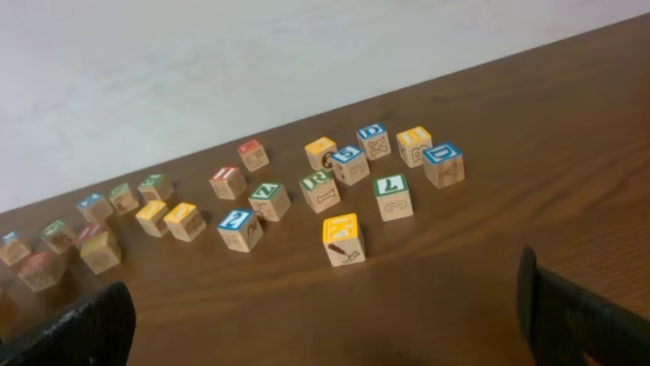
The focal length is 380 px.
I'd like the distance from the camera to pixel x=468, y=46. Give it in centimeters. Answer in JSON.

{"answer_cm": 58.9}

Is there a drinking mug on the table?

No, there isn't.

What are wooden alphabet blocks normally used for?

Playing, stacking and learning letters

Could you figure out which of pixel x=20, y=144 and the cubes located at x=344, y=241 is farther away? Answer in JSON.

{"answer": "pixel x=20, y=144"}

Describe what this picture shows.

Many small wooden blocks with colored letters and pictures are scattered across a dark brown wooden surface in front of a pale wall, with dark gripper fingers at the lower left and right edges.

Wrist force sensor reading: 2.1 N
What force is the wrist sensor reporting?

2.1 N

